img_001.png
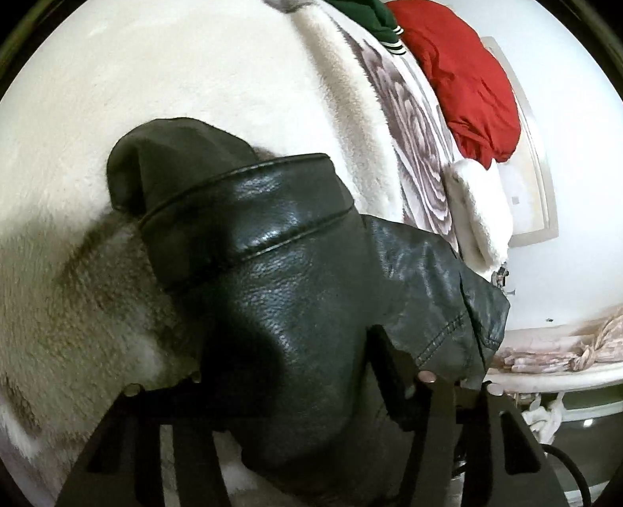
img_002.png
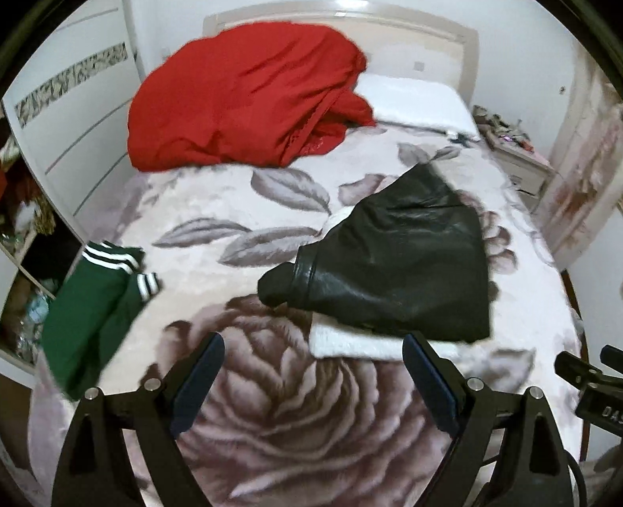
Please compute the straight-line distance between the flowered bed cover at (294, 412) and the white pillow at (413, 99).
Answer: roughly 1.042 m
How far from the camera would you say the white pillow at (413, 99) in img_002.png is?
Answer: roughly 0.761 m
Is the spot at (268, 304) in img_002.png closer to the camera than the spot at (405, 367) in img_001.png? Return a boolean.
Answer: false
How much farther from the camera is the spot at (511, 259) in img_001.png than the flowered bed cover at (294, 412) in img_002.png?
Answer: 1.023 m
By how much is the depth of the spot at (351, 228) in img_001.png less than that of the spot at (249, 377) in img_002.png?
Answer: 0.183 m
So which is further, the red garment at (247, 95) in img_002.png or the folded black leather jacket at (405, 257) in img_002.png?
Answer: the red garment
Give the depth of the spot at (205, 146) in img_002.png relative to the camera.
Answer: roughly 0.569 m
